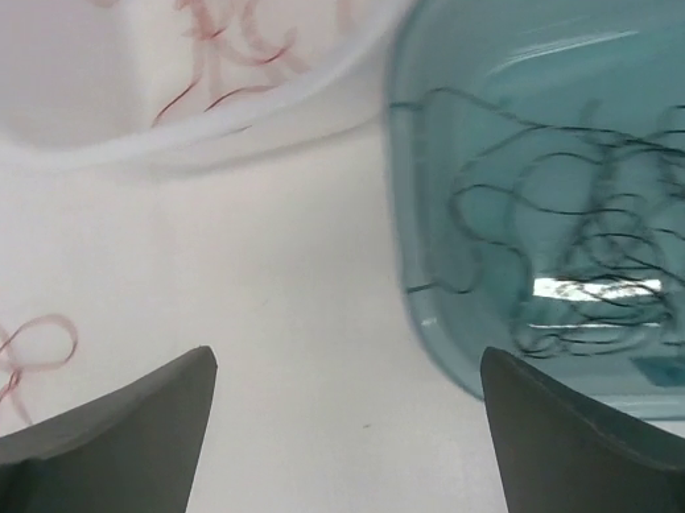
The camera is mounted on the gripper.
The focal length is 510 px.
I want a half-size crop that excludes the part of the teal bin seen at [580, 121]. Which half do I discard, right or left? right
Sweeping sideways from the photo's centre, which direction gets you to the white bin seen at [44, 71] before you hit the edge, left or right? left
